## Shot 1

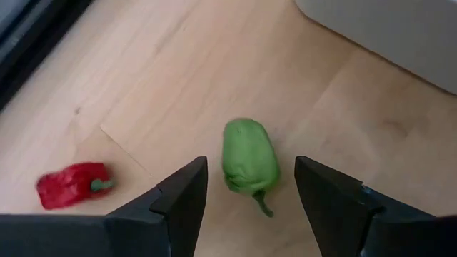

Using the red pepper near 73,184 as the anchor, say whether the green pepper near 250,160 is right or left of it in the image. right
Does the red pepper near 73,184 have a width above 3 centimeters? no
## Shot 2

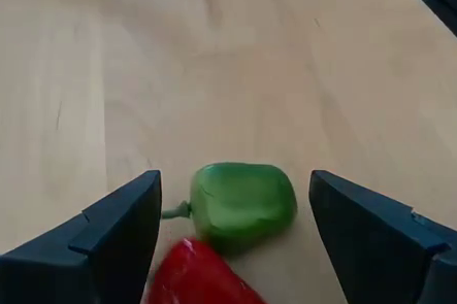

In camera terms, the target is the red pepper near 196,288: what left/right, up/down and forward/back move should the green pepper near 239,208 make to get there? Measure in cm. left by 1.3 centimeters, down by 2.2 centimeters, back by 0.5 centimeters
